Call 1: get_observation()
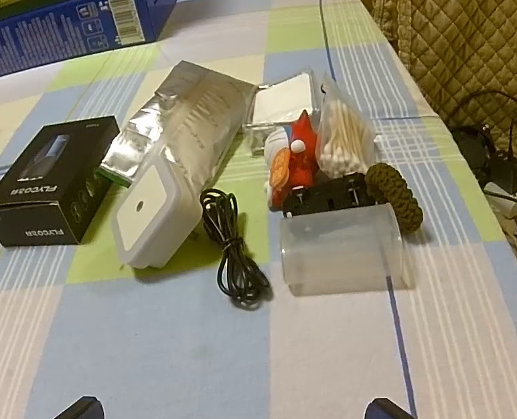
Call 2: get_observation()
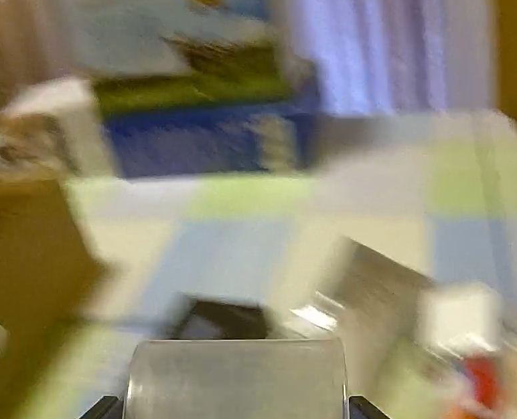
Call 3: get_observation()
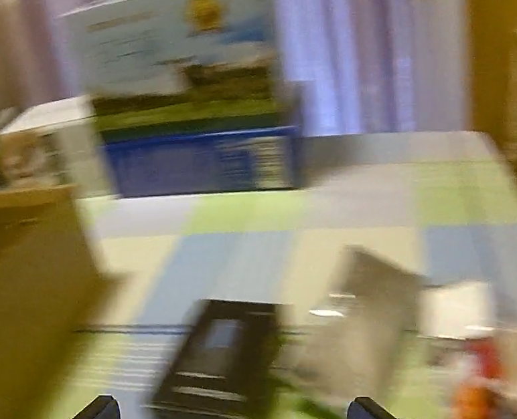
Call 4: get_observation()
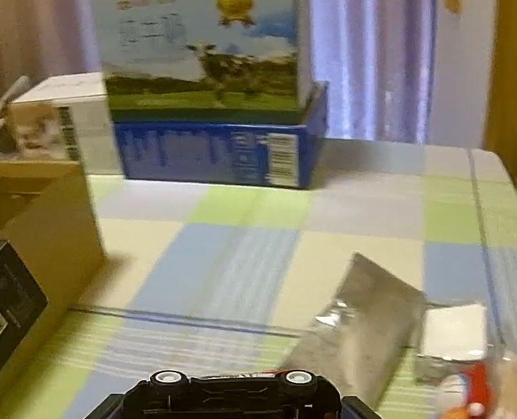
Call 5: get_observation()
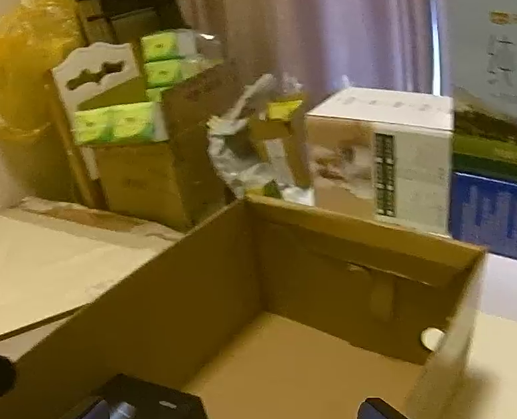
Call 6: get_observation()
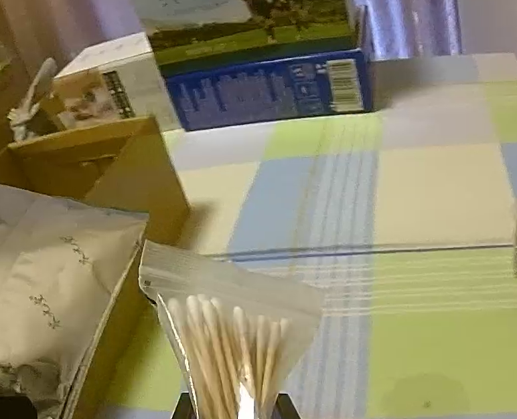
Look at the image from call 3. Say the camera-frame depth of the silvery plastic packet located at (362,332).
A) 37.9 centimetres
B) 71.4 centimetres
A) 37.9 centimetres
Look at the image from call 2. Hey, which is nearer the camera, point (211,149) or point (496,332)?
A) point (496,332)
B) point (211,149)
A) point (496,332)
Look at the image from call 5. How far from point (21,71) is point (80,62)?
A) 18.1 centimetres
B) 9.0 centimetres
A) 18.1 centimetres
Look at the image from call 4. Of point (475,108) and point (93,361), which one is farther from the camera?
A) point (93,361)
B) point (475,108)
B) point (475,108)
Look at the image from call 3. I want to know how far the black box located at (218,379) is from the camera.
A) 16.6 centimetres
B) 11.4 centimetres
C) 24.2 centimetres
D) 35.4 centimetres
D) 35.4 centimetres
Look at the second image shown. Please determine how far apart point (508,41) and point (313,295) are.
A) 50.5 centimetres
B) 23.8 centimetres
A) 50.5 centimetres
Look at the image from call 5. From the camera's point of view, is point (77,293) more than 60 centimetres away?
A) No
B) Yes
B) Yes
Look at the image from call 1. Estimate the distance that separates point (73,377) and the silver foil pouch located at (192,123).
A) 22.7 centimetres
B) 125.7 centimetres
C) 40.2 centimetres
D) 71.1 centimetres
A) 22.7 centimetres
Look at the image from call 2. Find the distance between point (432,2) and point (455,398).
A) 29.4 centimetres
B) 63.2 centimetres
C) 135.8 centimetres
C) 135.8 centimetres
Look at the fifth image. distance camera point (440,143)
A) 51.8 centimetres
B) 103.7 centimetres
A) 51.8 centimetres
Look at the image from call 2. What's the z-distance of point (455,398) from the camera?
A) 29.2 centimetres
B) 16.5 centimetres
A) 29.2 centimetres
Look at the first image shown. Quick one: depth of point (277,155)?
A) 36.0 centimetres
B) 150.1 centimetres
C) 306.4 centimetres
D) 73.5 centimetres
A) 36.0 centimetres
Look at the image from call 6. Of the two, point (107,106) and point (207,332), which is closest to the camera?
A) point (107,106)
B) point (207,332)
B) point (207,332)
